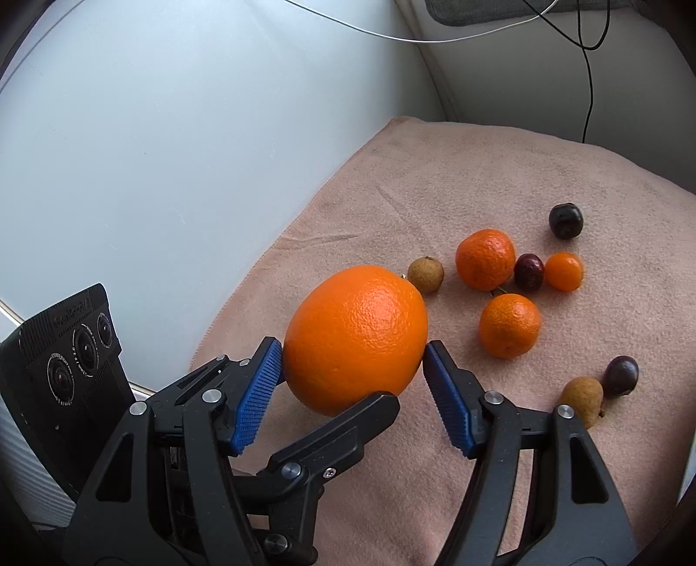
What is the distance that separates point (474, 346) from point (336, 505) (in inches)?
5.38

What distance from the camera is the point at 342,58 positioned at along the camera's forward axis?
0.253 meters

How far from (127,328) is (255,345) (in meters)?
0.142

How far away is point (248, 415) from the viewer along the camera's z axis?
7.5cm

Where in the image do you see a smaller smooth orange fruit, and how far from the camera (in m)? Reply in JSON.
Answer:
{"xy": [564, 270], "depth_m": 0.126}

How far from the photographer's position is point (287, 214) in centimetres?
29.4

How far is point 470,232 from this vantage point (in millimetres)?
193

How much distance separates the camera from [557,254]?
133mm

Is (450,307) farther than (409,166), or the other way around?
(409,166)

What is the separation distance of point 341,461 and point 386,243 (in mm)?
181

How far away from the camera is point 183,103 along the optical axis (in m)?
0.169

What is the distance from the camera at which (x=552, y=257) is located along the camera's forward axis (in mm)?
135

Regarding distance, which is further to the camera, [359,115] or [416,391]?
[359,115]

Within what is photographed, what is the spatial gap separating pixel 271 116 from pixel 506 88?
0.345m

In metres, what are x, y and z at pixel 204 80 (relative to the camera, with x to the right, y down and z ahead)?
(-0.134, -0.179, 0.171)

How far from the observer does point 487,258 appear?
0.146 meters

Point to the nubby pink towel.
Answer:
(511,500)

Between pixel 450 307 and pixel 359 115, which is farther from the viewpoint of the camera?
pixel 359 115

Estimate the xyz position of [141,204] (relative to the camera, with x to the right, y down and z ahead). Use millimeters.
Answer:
(-185, -62, 179)
